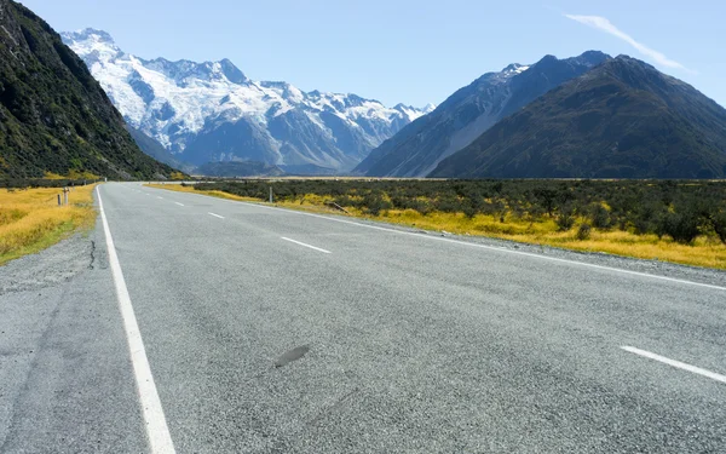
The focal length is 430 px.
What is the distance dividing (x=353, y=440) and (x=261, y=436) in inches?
24.1

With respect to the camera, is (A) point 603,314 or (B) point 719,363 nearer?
(B) point 719,363

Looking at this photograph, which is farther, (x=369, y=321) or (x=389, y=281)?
(x=389, y=281)

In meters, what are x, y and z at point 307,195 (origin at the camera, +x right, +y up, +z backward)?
(-5.31, 3.03, -41.75)

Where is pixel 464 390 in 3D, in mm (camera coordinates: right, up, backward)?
(783, -1267, -3357)

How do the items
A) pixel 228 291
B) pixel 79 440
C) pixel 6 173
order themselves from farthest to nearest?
pixel 6 173
pixel 228 291
pixel 79 440

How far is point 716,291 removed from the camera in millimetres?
6434

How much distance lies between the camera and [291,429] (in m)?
2.92

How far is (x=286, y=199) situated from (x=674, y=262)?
3142 centimetres

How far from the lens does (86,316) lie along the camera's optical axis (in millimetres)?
5309

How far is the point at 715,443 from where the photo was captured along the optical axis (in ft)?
8.84

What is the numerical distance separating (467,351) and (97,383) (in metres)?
3.25

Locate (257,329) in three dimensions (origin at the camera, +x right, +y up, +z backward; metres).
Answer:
(-1.16, -1.13, -4.76)

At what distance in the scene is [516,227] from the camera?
18.6m

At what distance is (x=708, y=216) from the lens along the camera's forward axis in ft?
49.8

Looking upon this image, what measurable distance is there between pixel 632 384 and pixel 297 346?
2915 millimetres

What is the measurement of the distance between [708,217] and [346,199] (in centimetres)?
2288

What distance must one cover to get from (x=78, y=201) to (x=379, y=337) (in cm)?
2921

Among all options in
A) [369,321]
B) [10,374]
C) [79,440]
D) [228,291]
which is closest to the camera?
[79,440]

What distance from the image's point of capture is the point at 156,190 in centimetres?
4419

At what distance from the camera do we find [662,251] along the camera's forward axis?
11.9 meters

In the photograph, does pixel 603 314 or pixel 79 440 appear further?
pixel 603 314

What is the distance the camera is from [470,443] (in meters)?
2.72
